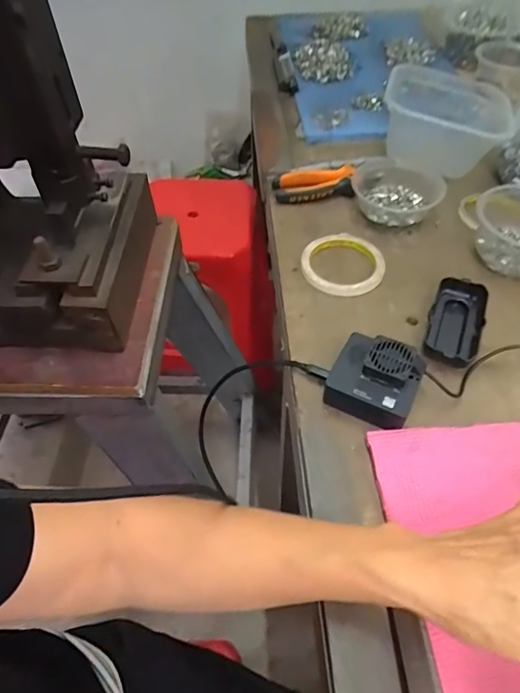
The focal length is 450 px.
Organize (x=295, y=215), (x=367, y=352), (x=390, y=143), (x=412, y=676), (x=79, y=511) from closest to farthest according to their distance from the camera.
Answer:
(x=79, y=511) → (x=412, y=676) → (x=367, y=352) → (x=295, y=215) → (x=390, y=143)

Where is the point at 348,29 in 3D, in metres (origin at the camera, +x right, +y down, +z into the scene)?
(0.180, -0.643, 0.925)

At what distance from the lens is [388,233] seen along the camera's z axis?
0.577m

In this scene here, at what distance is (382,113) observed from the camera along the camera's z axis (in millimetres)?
748

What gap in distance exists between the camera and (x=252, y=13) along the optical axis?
960 mm

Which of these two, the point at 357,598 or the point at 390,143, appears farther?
the point at 390,143

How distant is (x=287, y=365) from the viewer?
0.463m

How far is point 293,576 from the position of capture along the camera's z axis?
0.280 meters

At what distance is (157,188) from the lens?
102.8cm

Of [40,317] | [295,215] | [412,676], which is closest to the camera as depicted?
[412,676]

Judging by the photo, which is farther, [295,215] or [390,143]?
[390,143]

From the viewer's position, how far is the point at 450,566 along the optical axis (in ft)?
0.852

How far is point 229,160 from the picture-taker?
161.0 centimetres

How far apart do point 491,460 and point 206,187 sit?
848 millimetres

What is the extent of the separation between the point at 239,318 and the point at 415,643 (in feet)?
2.884

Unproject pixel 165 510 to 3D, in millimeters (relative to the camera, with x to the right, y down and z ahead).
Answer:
(-65, 113, 311)

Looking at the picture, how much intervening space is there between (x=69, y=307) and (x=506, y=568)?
1.408ft

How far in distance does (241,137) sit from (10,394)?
1260 mm

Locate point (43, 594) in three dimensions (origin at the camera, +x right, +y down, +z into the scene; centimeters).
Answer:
(-12.5, 14.3, 26.1)

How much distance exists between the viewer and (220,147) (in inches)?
59.74

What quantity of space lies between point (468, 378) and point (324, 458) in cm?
16.8

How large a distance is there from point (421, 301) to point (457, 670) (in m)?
0.342
